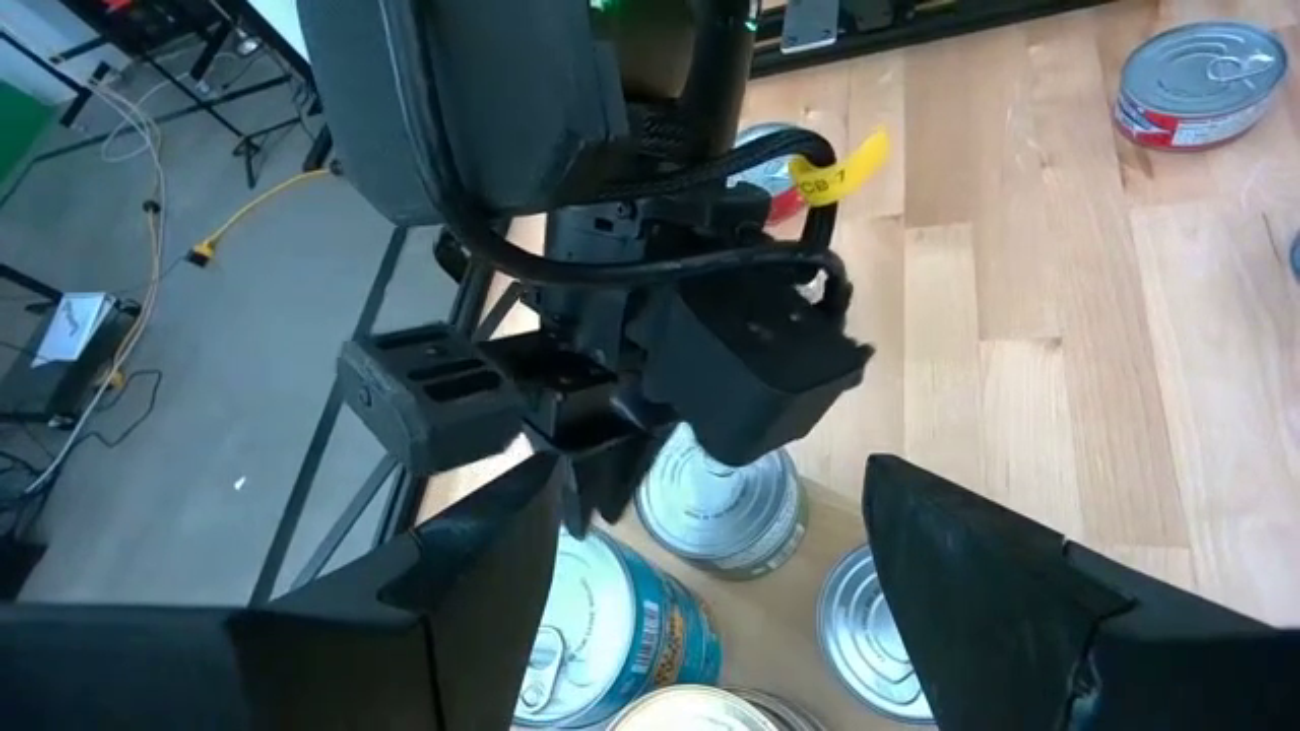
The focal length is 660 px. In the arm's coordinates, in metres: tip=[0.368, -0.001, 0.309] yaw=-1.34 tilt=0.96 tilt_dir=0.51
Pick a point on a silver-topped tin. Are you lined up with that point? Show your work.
Silver-topped tin: at (864, 650)
Where the gripper would land, going straight down: (880, 675)
Gap right in the picture: about -0.006 m
Gap up in the picture: about 0.012 m
Picture right, in the arm's axes = (cos(yaw), sin(yaw)) = (cos(-1.34), sin(-1.34)) = (0.229, -0.973)
Picture up, in the arm's axes = (-sin(yaw), cos(yaw)) = (0.973, 0.229)
Move = gap right * picture right + gap up * picture up = -0.006 * (0.229, -0.973) + 0.012 * (0.973, 0.229) = (0.010, 0.009) m
New position = tip + move = (0.368, -0.001) + (0.010, 0.009) = (0.378, 0.008) m
Distance to move = sqrt(0.010^2 + 0.009^2) = 0.013 m
Lined up (within 0.02 m)? 0.013 < 0.02, so yes
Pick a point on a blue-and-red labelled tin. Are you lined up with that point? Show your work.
Blue-and-red labelled tin: at (624, 642)
Where the gripper would land, going straight down: (880, 675)
Gap right in the picture: about -0.088 m
Gap up in the picture: about 0.006 m
Picture right, in the arm's axes = (cos(yaw), sin(yaw)) = (cos(-1.34), sin(-1.34)) = (0.229, -0.973)
Picture up, in the arm's axes = (-sin(yaw), cos(yaw)) = (0.973, 0.229)
Move = gap right * picture right + gap up * picture up = -0.088 * (0.229, -0.973) + 0.006 * (0.973, 0.229) = (-0.014, 0.087) m
New position = tip + move = (0.368, -0.001) + (-0.014, 0.087) = (0.354, 0.086) m
Distance to move = sqrt((-0.014)^2 + 0.087^2) = 0.088 m
Lined up (within 0.02 m)? 0.088 >= 0.02, so no
